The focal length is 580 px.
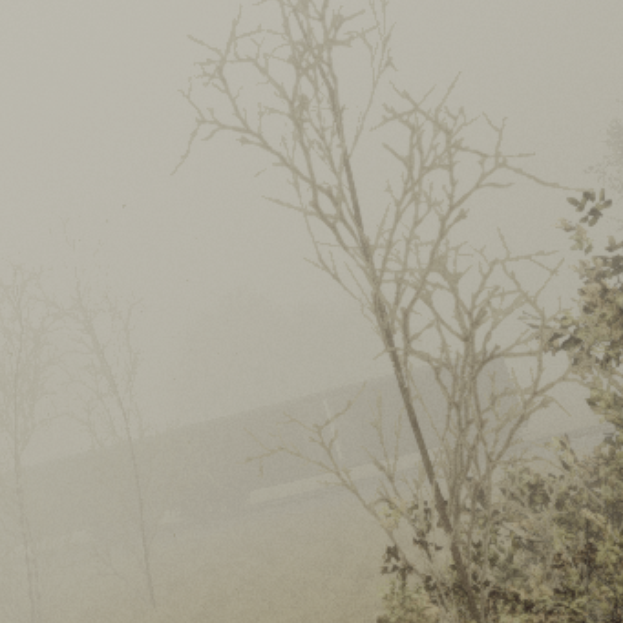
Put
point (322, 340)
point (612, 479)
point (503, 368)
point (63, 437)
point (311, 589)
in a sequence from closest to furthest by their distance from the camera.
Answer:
point (612, 479) < point (311, 589) < point (503, 368) < point (322, 340) < point (63, 437)

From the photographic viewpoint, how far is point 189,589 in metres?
21.5

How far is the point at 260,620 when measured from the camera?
1612 cm

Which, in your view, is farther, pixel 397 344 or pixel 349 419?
pixel 397 344

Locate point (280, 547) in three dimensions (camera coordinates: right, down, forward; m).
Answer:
(-1.49, 8.99, 24.14)

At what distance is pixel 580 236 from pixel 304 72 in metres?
3.85

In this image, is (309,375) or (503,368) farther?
(309,375)

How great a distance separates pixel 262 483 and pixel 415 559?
13650 millimetres

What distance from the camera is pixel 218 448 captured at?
31.7m

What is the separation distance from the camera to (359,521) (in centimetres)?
2476

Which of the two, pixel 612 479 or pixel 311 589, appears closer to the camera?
pixel 612 479

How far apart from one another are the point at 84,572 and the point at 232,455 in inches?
345

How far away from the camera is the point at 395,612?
7.06 meters

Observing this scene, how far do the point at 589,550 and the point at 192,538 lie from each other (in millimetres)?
25628

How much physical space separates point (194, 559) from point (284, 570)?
20.6 ft

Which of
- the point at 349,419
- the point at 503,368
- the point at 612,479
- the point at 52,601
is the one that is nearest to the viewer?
the point at 612,479

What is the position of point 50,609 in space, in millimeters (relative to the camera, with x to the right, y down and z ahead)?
(-10183, 11252, 22759)

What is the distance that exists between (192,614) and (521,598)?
47.2ft
